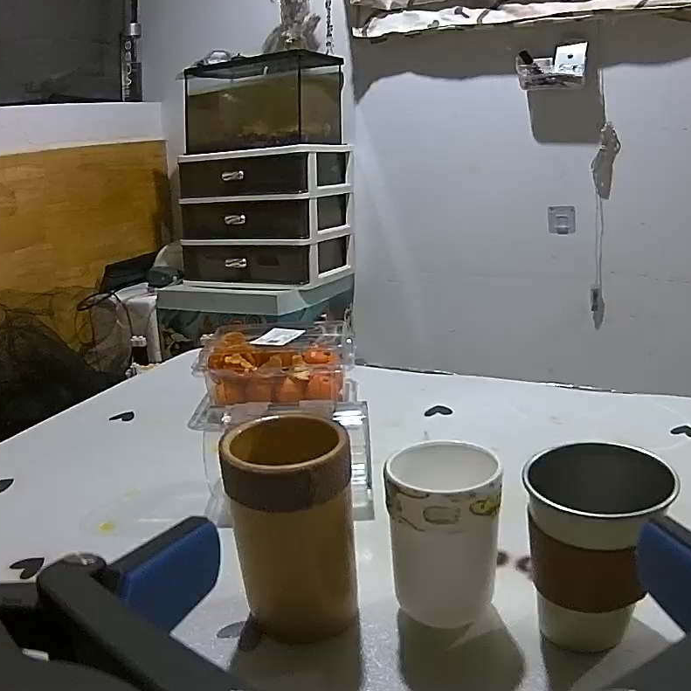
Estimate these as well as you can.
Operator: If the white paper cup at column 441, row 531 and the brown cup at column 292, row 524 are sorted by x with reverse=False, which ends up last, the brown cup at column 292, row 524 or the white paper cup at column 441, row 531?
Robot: the white paper cup
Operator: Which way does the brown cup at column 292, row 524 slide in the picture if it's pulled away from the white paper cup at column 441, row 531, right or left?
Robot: left
